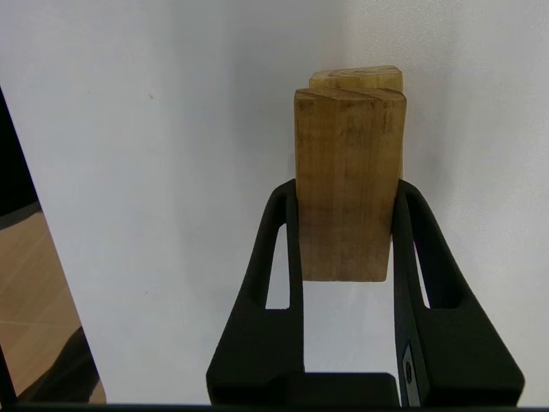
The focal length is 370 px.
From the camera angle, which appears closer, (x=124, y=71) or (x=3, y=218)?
(x=124, y=71)

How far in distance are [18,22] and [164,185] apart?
0.331ft

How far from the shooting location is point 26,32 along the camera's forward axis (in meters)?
0.188

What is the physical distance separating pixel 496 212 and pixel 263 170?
129mm

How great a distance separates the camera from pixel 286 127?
188mm

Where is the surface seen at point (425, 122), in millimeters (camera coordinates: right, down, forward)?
(76, -42, 178)

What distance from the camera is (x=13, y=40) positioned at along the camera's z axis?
19.0 cm

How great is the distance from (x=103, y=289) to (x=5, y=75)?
130mm

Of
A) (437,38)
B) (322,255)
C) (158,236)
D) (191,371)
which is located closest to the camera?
(322,255)

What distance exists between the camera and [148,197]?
0.705 ft

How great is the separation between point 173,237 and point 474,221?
172 mm

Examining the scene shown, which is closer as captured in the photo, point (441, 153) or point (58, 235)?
point (441, 153)

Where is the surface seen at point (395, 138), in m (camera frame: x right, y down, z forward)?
(0.037, -0.021, 0.111)

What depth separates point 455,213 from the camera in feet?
0.635

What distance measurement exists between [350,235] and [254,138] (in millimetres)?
87

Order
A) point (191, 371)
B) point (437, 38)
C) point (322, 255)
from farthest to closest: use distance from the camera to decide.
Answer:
point (191, 371) → point (437, 38) → point (322, 255)

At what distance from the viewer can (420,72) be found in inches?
6.69

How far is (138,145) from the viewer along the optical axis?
204 millimetres

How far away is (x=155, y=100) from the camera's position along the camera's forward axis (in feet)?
0.633

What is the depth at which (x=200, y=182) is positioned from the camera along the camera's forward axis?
207 millimetres

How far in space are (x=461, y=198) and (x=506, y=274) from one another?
0.058 metres

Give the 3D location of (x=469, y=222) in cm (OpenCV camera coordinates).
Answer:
(10.7, 0.9, 19.4)

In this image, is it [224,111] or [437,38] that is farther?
[224,111]
